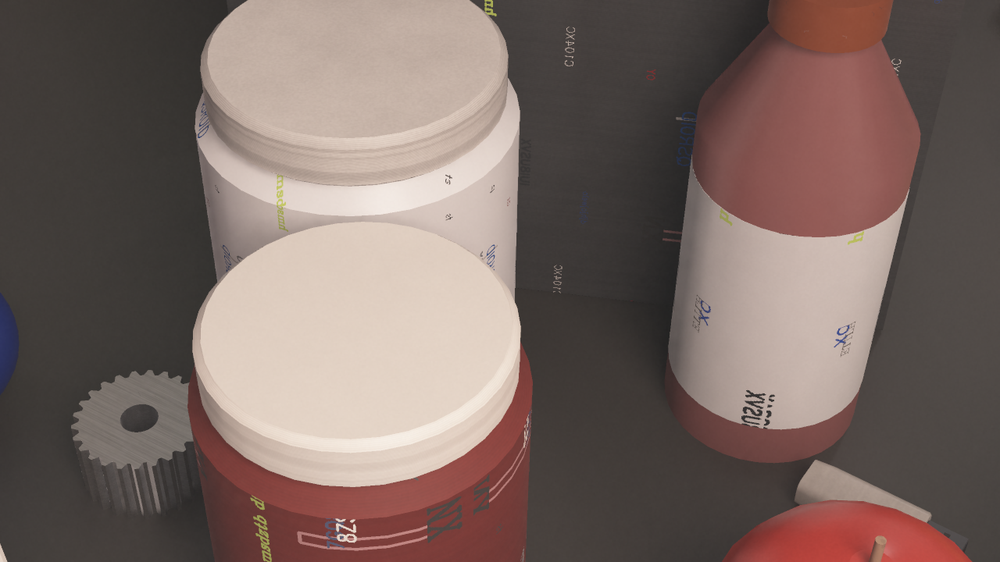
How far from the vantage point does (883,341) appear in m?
0.507

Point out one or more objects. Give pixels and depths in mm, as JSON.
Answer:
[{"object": "bottle", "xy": [790, 232], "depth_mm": 408}]

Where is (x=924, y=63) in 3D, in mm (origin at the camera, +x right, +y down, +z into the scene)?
(119, -61, 440)

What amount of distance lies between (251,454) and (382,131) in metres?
0.089

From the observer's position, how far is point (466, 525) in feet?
1.160

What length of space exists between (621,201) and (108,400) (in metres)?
0.165

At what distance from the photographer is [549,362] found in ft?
1.633

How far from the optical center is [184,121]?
587 millimetres

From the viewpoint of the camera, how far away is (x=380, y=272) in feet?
1.201

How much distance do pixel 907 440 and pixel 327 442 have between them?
0.217m

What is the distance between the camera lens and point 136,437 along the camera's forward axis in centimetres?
44.3

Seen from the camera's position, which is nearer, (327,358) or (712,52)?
(327,358)

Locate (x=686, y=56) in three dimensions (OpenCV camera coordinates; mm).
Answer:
(53, -64, 450)

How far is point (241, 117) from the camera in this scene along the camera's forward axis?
1.269 ft

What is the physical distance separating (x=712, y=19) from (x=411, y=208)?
0.110 metres

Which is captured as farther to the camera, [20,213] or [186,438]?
[20,213]

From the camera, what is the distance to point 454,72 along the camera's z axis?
400 millimetres

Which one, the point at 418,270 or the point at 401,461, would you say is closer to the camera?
the point at 401,461
